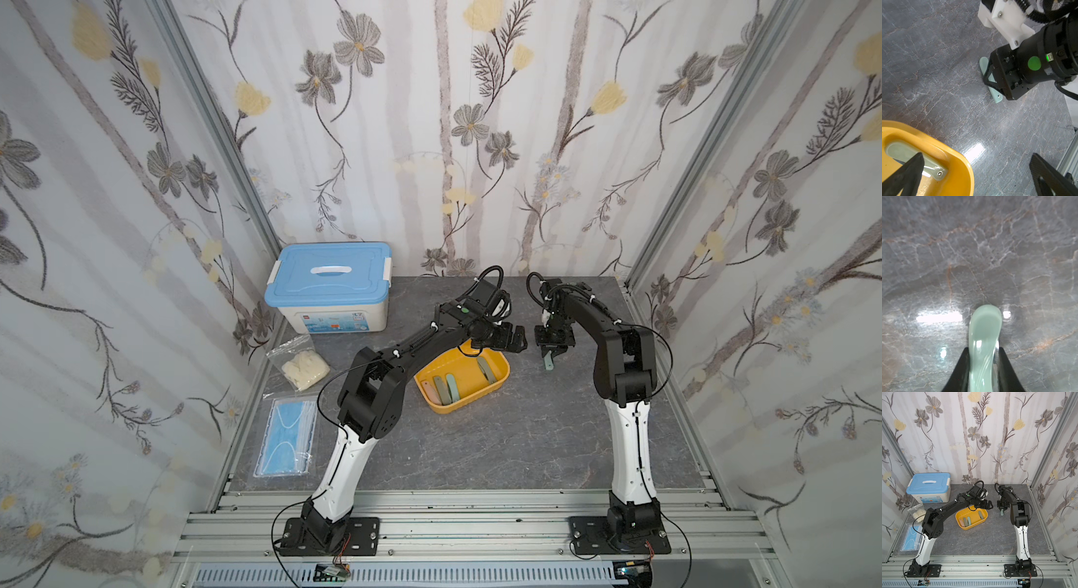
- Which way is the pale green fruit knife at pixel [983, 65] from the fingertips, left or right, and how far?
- right 1.8 centimetres
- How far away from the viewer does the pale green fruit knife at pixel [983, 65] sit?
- 23.4 centimetres
